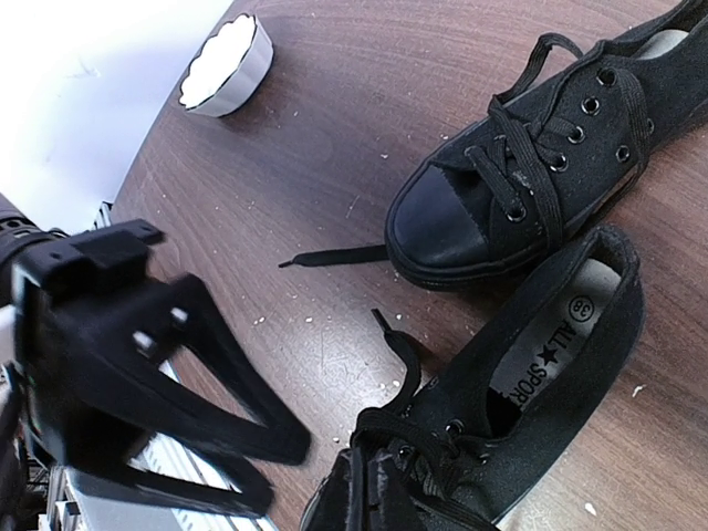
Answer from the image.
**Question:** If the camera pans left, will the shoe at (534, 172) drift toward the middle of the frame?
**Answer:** No.

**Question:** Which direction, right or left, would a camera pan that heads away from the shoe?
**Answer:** Left.

